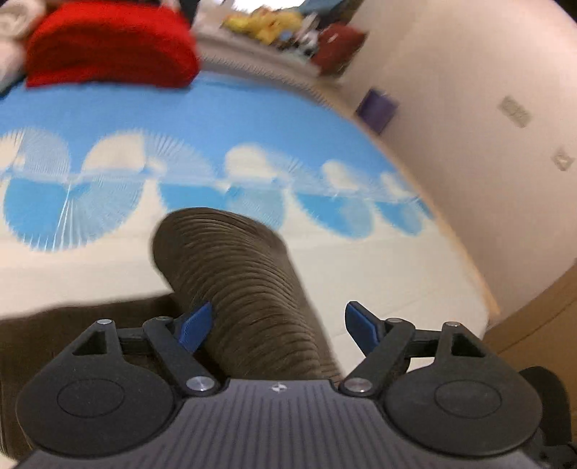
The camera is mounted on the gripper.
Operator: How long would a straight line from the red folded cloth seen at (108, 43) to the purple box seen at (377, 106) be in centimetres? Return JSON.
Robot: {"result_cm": 138.3}
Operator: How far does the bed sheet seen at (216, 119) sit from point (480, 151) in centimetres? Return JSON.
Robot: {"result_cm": 126.0}
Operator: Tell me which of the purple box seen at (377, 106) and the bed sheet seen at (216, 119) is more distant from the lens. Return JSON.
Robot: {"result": "purple box"}
